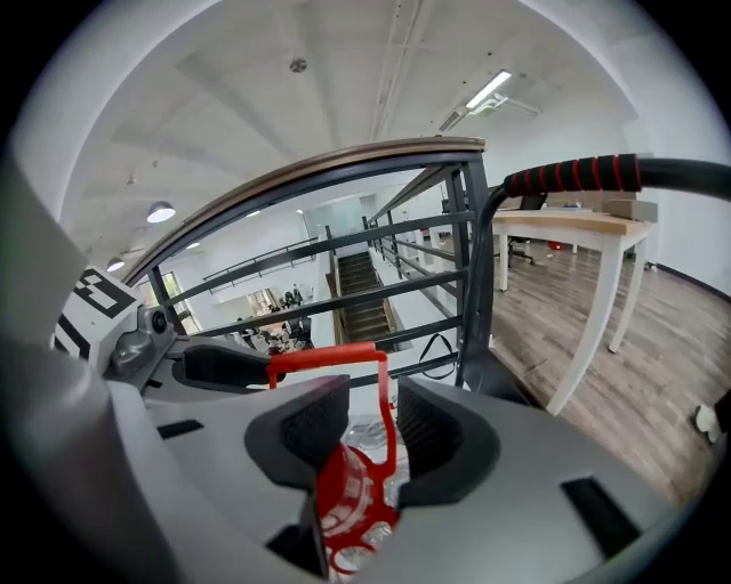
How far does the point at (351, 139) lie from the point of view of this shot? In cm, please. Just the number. 402.0
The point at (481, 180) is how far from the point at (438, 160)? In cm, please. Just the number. 15.9
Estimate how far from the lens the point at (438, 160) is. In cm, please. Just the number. 39.4
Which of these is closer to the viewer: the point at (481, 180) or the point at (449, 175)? point at (481, 180)
